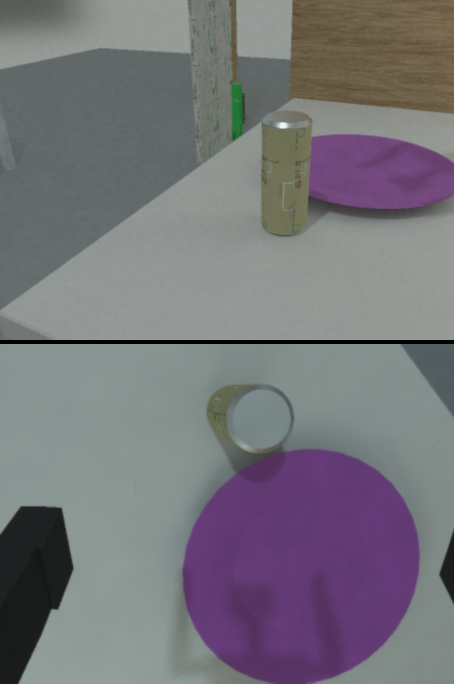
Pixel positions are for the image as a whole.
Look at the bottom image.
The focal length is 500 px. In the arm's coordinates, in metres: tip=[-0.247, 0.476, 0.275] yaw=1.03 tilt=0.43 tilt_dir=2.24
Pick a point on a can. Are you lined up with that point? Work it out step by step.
Can: at (251, 416)
Where the gripper would land: (176, 431)
Offset right in the picture ≈ 0.048 m
Offset up in the picture ≈ 0.023 m
Picture right, in the arm's axes = (cos(yaw), sin(yaw)) = (cos(1.03), sin(1.03)) = (0.515, 0.857)
Picture up, in the arm's axes = (-sin(yaw), cos(yaw)) = (-0.857, 0.515)
Move = offset right × picture right + offset up × picture up = 0.048 × (0.515, 0.857) + 0.023 × (-0.857, 0.515) = (0.005, 0.053) m
Target = tip + move = (-0.247, 0.476) + (0.005, 0.053) = (-0.242, 0.529) m
Distance to move = √(0.005² + 0.053²) = 0.053 m
Lined up (within 0.02 m)? 0.053 ≥ 0.02, so no
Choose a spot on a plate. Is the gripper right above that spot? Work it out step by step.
Plate: at (301, 566)
Where the gripper would land: (176, 431)
Offset right in the picture ≈ 0.135 m
Offset up in the picture ≈ -0.147 m
Picture right, in the arm's axes = (cos(yaw), sin(yaw)) = (cos(1.03), sin(1.03)) = (0.515, 0.857)
Picture up, in the arm's axes = (-sin(yaw), cos(yaw)) = (-0.857, 0.515)
Move = offset right × picture right + offset up × picture up = 0.135 × (0.515, 0.857) + (-0.147) × (-0.857, 0.515) = (0.196, 0.040) m
Target = tip + move = (-0.247, 0.476) + (0.196, 0.040) = (-0.051, 0.516) m
Distance to move = √(0.196² + 0.040²) = 0.200 m
Lined up (within 0.02 m)? 0.200 ≥ 0.02, so no
